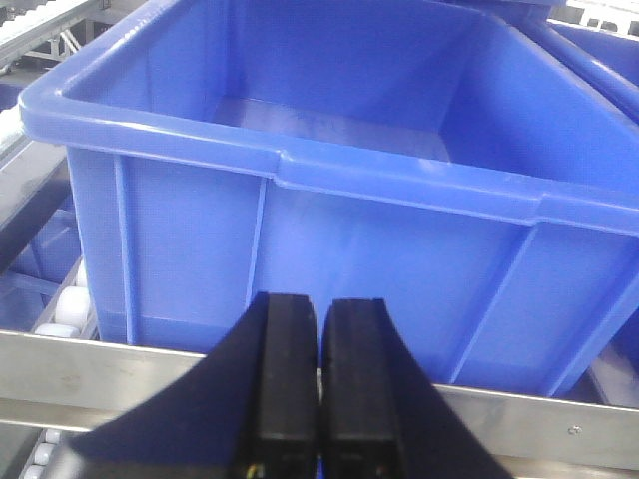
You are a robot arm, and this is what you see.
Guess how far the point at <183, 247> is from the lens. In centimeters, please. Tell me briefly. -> I'd say 27.1 centimeters.
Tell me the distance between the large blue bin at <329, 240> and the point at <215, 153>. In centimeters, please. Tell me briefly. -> Estimated: 7.8 centimeters.
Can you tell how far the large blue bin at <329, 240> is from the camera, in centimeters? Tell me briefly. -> The camera is 26.0 centimeters from the large blue bin at <329, 240>.
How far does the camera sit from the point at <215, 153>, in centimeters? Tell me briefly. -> 21.9 centimeters or so.
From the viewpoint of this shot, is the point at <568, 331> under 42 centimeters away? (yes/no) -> yes
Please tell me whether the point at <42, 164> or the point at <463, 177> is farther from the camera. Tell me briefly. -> The point at <42, 164> is the more distant one.
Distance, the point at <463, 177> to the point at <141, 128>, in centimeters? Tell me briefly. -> I get 14.6 centimeters.
